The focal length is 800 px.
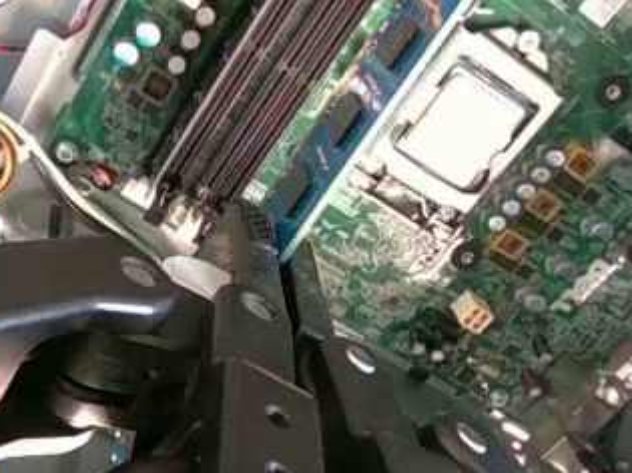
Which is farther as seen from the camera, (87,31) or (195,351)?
(87,31)

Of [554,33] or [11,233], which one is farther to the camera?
[11,233]

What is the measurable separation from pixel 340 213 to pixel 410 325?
5.8 centimetres

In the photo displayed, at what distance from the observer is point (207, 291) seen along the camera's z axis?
135 mm

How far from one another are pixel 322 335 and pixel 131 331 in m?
0.034

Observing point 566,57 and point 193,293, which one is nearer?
point 193,293

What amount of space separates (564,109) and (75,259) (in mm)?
222

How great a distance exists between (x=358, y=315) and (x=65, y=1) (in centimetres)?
16.0

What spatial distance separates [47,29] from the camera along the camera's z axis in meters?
0.270

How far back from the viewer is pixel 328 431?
114 mm

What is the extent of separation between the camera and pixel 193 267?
14.2cm

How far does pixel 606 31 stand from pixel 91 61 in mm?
171

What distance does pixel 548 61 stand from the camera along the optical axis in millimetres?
285

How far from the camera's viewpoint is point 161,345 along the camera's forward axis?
0.382ft

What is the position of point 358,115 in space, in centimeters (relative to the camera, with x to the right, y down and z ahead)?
(0.8, -2.5, 16.9)

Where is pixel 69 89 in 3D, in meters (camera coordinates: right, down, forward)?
(-0.087, -0.052, 0.276)

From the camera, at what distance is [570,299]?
1.075ft

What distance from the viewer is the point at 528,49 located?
0.279 m

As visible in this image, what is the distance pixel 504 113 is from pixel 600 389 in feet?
0.427

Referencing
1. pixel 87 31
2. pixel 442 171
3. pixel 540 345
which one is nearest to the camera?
pixel 87 31

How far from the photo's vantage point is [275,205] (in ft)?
0.583

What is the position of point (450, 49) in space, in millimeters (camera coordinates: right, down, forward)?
(42, -60, 273)

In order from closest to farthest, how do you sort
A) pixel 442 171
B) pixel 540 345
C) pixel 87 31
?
pixel 87 31
pixel 442 171
pixel 540 345
